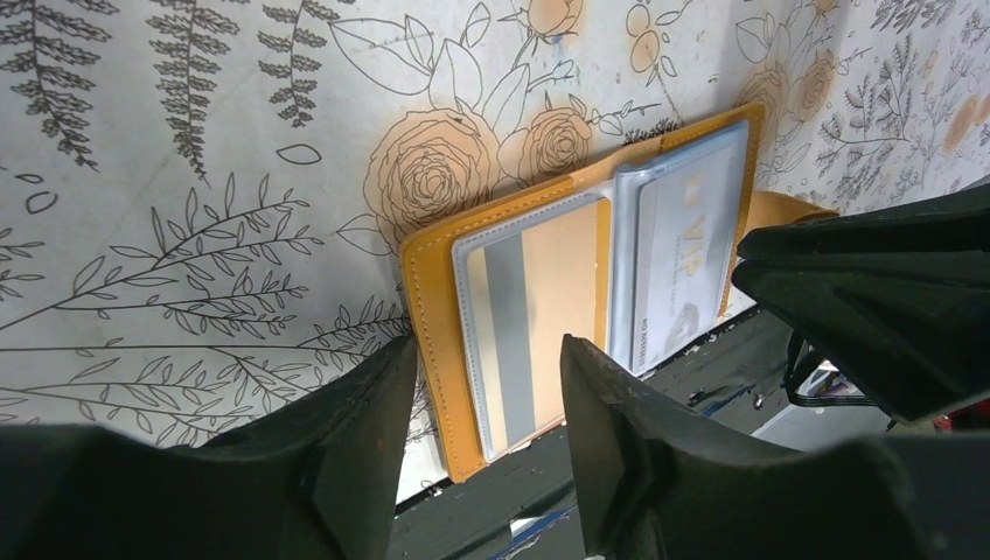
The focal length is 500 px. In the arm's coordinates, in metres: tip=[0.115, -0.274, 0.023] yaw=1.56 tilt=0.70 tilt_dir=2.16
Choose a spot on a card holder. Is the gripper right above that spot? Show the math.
Card holder: at (544, 232)
Spot straight below the gripper: (475, 335)
Error right in the picture: about 0.025 m
Error up in the picture: about 0.028 m
Picture right, in the arm's axes = (cos(yaw), sin(yaw)) = (cos(1.56), sin(1.56)) = (0.011, 1.000)
Picture up, in the arm's axes = (-sin(yaw), cos(yaw)) = (-1.000, 0.011)
Move = error right * picture right + error up * picture up = 0.025 * (0.011, 1.000) + 0.028 * (-1.000, 0.011) = (-0.028, 0.025) m
New position = tip + move = (0.115, -0.274) + (-0.028, 0.025) = (0.087, -0.249) m
Length of the move = sqrt((-0.028)^2 + 0.025^2) = 0.038 m
Lined up (within 0.02 m)? 0.038 >= 0.02, so no
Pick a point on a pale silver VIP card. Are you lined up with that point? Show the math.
Pale silver VIP card: at (689, 183)
Spot straight below the gripper: (475, 335)
Error right in the picture: about 0.092 m
Error up in the picture: about 0.033 m
Picture right, in the arm's axes = (cos(yaw), sin(yaw)) = (cos(1.56), sin(1.56)) = (0.011, 1.000)
Picture up, in the arm's axes = (-sin(yaw), cos(yaw)) = (-1.000, 0.011)
Move = error right * picture right + error up * picture up = 0.092 * (0.011, 1.000) + 0.033 * (-1.000, 0.011) = (-0.032, 0.092) m
New position = tip + move = (0.115, -0.274) + (-0.032, 0.092) = (0.083, -0.182) m
Length of the move = sqrt((-0.032)^2 + 0.092^2) = 0.097 m
Lined up (within 0.02 m)? 0.097 >= 0.02, so no
